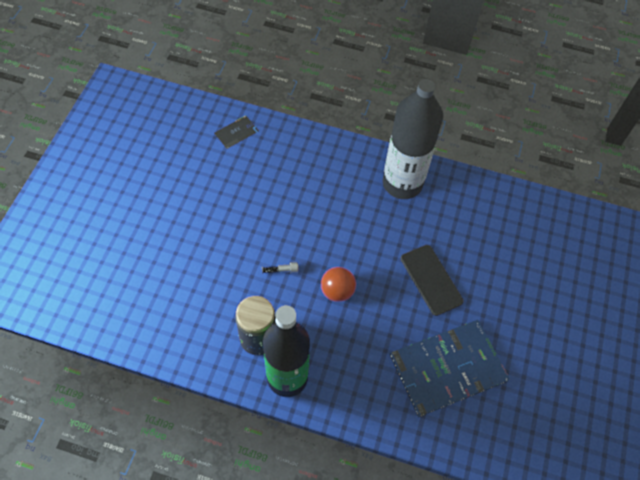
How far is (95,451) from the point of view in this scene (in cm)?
199.4

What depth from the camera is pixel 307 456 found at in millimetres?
2006

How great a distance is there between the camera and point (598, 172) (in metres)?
2.501

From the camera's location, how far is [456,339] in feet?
4.414

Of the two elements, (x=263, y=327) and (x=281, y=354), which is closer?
(x=281, y=354)

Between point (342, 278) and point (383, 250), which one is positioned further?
point (383, 250)

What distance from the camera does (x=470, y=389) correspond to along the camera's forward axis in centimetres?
130.0

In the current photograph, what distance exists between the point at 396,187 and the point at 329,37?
1464mm

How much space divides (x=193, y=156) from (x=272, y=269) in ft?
1.087

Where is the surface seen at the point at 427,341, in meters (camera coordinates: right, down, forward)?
(0.203, 0.192, 1.342)

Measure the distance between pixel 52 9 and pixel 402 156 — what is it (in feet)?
6.561

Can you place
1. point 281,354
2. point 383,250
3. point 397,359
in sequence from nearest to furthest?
1. point 281,354
2. point 397,359
3. point 383,250

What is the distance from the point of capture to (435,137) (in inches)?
52.58

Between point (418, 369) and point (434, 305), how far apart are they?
5.37 inches

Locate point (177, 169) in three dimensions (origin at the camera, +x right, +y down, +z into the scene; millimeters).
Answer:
(-305, -151, 1521)

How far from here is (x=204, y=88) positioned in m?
2.623

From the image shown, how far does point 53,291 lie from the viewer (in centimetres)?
137.8
